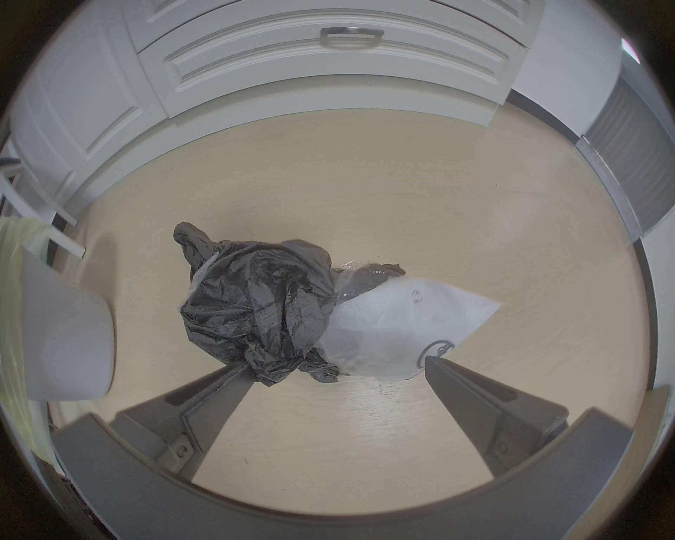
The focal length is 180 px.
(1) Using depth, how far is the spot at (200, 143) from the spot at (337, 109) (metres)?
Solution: 0.322 metres
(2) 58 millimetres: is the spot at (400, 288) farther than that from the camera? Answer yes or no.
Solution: Yes
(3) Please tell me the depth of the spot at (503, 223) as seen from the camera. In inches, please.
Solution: 8.3 inches
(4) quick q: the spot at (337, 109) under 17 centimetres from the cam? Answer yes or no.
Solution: No
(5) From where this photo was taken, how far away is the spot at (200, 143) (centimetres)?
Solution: 30.3 centimetres
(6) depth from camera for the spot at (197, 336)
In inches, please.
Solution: 3.0 inches
